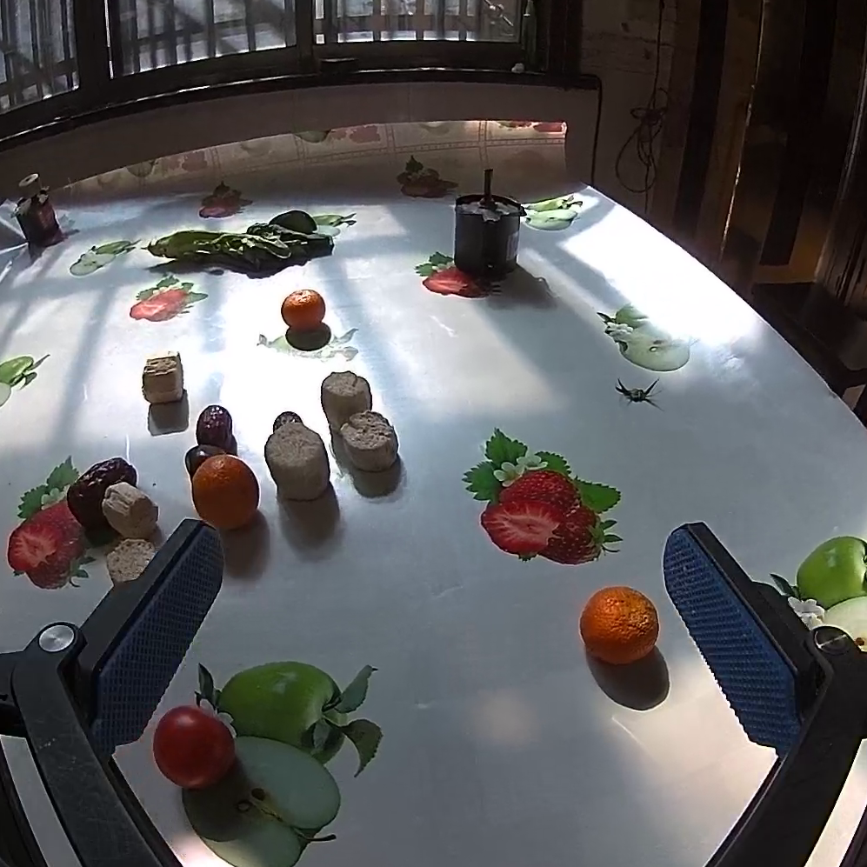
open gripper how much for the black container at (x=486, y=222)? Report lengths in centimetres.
about 5.5 cm

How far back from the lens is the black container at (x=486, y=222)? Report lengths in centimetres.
about 43.2 cm

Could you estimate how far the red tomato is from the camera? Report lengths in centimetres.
about 13.3 cm

